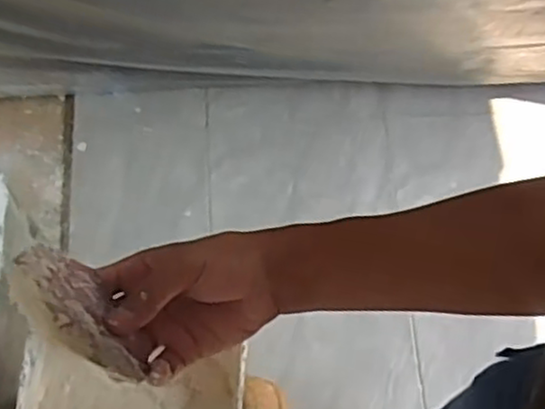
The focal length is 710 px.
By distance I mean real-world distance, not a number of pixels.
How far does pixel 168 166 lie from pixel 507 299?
1.17m

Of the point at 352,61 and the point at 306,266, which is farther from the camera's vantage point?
the point at 352,61

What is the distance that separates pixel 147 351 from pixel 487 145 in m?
1.25

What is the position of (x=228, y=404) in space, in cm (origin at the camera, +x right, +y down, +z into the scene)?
(-5.5, 25.0, 88.6)

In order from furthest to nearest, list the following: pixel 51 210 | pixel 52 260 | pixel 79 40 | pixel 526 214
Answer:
pixel 51 210
pixel 79 40
pixel 526 214
pixel 52 260

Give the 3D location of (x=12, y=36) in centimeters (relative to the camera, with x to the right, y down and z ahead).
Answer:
(-45.6, -29.4, 123.1)

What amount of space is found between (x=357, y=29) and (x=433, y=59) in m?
0.26

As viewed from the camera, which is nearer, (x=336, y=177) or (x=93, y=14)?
(x=93, y=14)

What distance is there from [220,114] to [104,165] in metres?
0.27

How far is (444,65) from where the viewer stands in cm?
141.5

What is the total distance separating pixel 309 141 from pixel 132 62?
423 millimetres

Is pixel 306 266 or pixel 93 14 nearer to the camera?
pixel 306 266

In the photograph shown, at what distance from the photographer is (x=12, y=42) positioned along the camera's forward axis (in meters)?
1.26

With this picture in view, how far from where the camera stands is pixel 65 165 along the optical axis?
5.008 feet

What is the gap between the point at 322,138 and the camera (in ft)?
5.08

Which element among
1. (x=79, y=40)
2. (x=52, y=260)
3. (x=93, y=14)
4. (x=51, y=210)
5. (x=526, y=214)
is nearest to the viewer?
(x=52, y=260)

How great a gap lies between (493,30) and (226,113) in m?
0.58

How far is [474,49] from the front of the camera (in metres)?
1.31

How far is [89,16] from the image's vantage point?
1150 millimetres

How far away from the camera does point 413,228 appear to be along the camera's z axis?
46.3 centimetres

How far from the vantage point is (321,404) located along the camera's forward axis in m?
1.37

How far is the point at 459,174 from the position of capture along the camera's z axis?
4.999 ft

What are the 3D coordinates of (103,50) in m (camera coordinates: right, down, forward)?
(-0.311, -0.282, 1.296)
